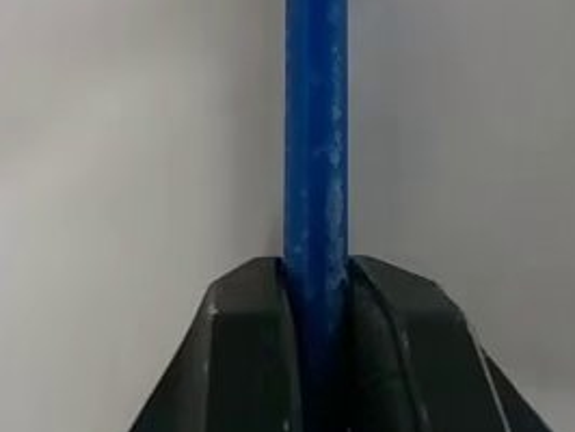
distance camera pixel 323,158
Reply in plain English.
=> Maybe 0.084 m.
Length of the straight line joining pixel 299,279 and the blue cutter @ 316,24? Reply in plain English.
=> About 0.026 m.
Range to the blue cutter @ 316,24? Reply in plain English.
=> Estimated at 0.087 m.
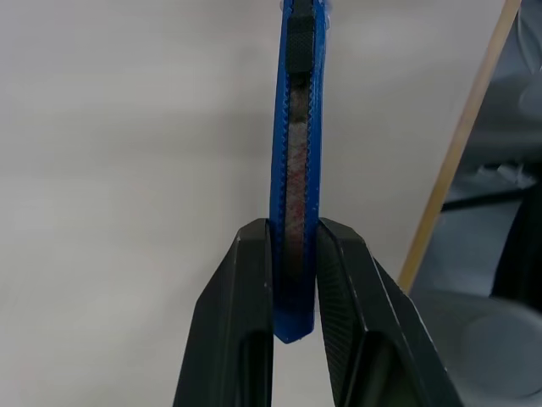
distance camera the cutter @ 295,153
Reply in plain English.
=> Maybe 0.090 m.
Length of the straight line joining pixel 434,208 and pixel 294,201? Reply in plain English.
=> About 0.063 m.
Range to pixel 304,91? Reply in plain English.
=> Estimated at 0.092 m.
